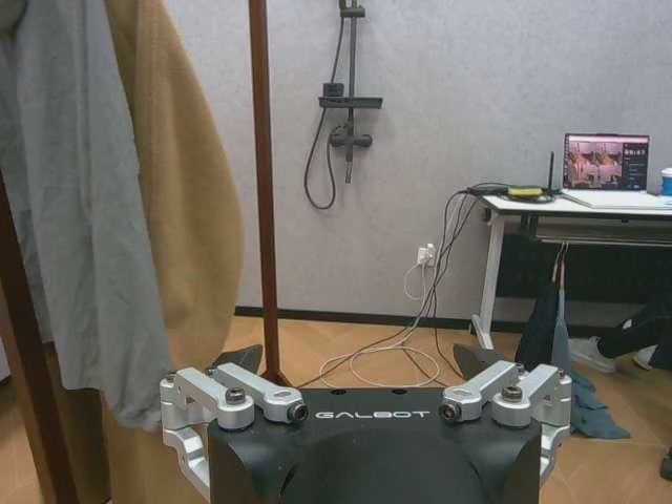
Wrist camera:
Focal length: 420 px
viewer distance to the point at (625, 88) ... 5.8ft.
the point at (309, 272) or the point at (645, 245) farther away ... The point at (309, 272).
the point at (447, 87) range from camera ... 6.0ft.
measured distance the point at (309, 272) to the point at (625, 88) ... 5.4ft.
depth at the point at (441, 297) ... 7.0ft.
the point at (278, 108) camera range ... 6.3ft.
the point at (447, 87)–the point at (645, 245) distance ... 3.3ft.
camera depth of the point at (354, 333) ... 6.9ft.
